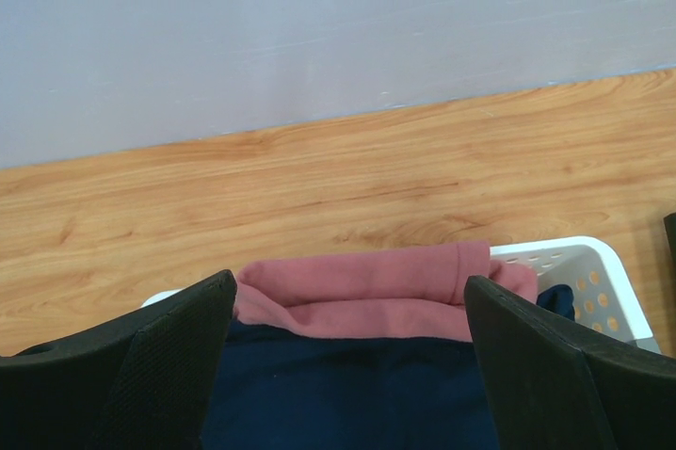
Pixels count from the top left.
From the tips of the fingers, how far is it to the pink cloth at pixel <387, 294> in inches?
Answer: Approximately 3.8 inches.
Which direction, left or right, aligns the end effector with the navy cloth at pixel <556, 298>?
Answer: Right.
I need the approach-axis distance from the fingertips to the navy cloth at pixel <556, 298>. Use inches.
Answer: Approximately 1.8 inches.
Compute the lateral displacement of the white basket at pixel <572, 261> from the center of the fingertips. Use inches.
Answer: Right by 5.7 inches.
What distance separates the white basket at pixel <572, 261> from the camera in inches?
Answer: Approximately 10.2 inches.
